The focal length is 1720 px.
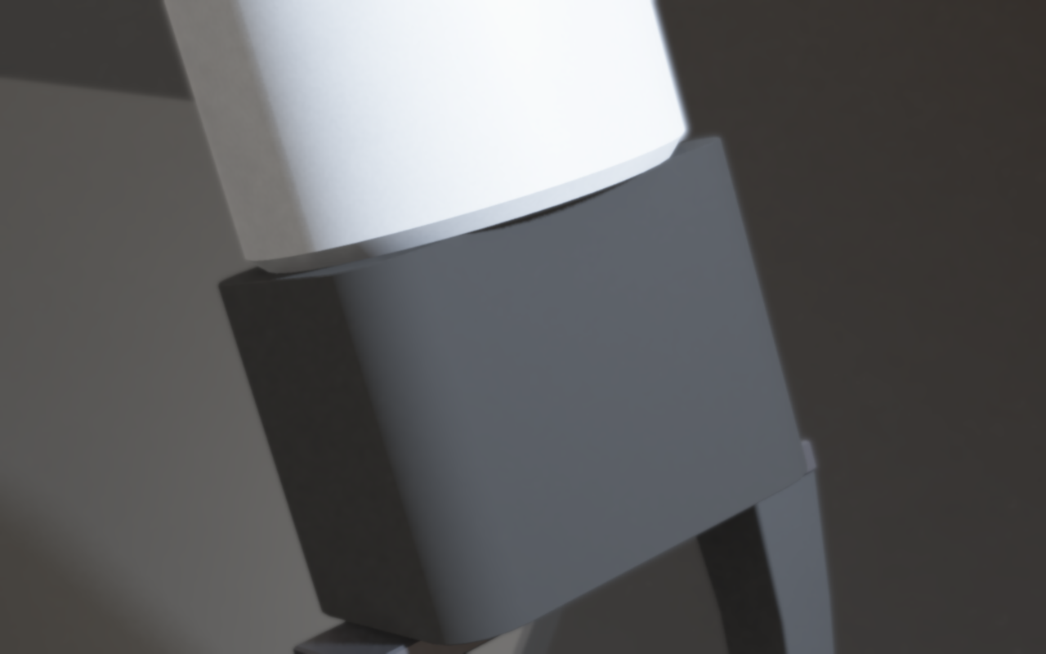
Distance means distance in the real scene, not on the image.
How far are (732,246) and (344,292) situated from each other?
68 mm

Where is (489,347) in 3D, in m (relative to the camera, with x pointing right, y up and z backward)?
(-0.005, -0.003, -0.251)

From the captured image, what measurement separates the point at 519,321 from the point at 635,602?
63.40 inches

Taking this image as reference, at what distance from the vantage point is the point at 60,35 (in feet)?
9.98

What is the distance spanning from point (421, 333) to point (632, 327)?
0.04 m

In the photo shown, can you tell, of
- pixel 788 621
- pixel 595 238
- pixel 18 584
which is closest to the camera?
pixel 595 238

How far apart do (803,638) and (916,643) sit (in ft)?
5.03

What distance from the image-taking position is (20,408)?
613 mm

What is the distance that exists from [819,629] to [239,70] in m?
0.15

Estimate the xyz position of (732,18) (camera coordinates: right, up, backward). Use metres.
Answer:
(0.372, 0.548, -3.050)

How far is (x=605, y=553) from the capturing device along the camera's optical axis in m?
0.26

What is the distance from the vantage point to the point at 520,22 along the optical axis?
0.24 m

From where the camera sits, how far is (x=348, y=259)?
253 millimetres

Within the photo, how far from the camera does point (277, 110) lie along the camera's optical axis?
24.9 cm

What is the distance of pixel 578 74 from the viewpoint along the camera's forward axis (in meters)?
0.25

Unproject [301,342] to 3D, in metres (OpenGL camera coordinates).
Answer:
(-0.034, -0.002, -0.260)

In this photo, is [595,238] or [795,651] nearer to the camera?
[595,238]

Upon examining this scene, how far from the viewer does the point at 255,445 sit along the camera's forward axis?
1.946 feet

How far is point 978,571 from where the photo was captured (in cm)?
186.4

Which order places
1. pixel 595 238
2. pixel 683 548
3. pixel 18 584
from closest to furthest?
pixel 595 238 → pixel 18 584 → pixel 683 548
